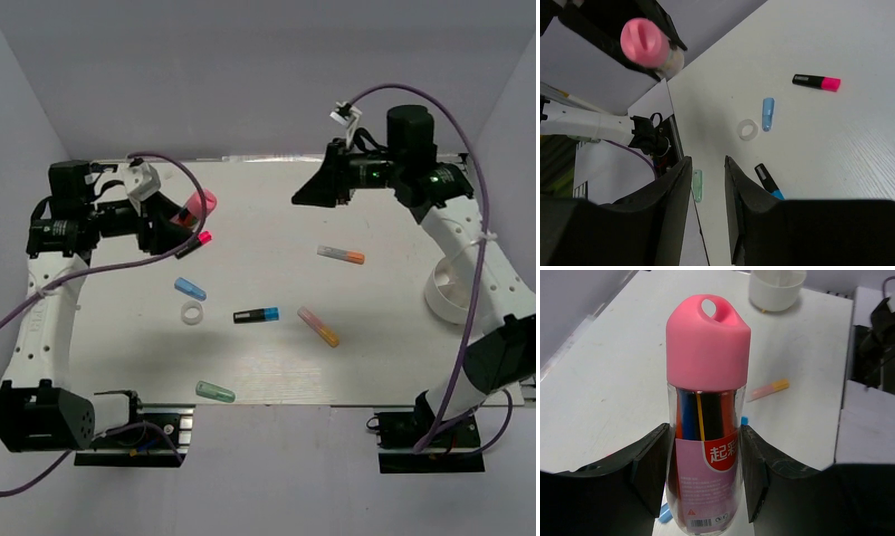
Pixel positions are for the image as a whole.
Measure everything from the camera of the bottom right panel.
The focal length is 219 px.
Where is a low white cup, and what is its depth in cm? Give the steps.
Pixel: (776, 295)
Edges: (748, 290), (800, 290)
Apparent size = 800 - 748 = 52 px
Physical size ≈ 14.1 cm
Distance = focal length * physical size / apparent size = 219 * 14.1 / 52 = 59.4 cm
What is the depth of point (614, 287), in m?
0.695
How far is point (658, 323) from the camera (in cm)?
62.2
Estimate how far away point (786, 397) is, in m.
0.522
